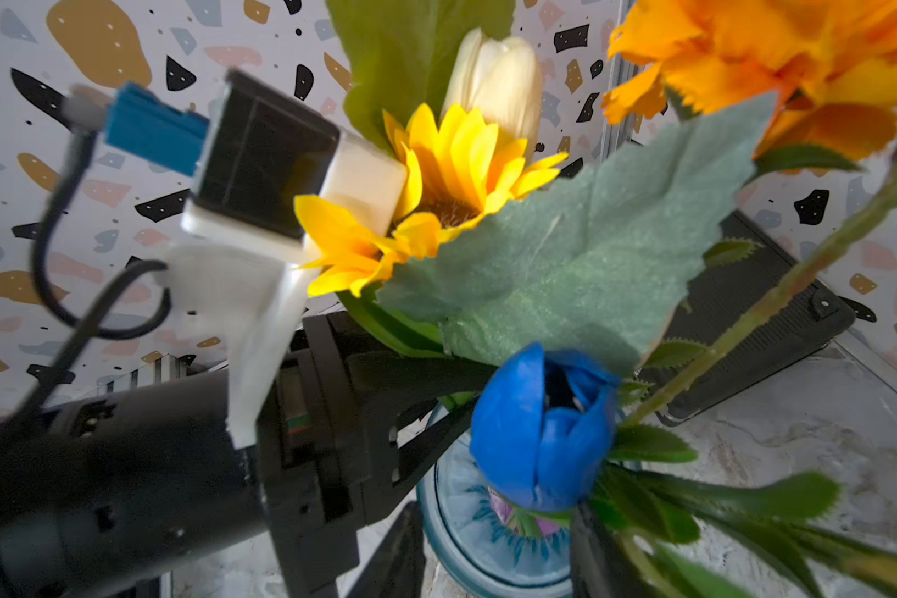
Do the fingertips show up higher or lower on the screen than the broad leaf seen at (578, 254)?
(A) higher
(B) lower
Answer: (B) lower
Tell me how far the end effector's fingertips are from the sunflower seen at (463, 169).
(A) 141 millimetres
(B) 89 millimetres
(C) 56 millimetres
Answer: (B) 89 millimetres
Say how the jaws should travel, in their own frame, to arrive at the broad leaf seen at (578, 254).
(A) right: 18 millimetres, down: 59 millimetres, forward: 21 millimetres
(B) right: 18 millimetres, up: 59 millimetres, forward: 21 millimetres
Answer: (B) right: 18 millimetres, up: 59 millimetres, forward: 21 millimetres
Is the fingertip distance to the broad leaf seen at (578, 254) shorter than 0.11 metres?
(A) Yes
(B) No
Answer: (A) Yes
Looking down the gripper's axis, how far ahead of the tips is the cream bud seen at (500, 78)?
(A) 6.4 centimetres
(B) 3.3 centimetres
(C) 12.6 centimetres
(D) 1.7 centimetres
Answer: (A) 6.4 centimetres
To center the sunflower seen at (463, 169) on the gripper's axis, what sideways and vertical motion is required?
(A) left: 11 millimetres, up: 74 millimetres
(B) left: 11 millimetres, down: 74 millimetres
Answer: (A) left: 11 millimetres, up: 74 millimetres
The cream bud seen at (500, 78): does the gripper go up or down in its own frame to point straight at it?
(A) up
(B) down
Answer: (A) up
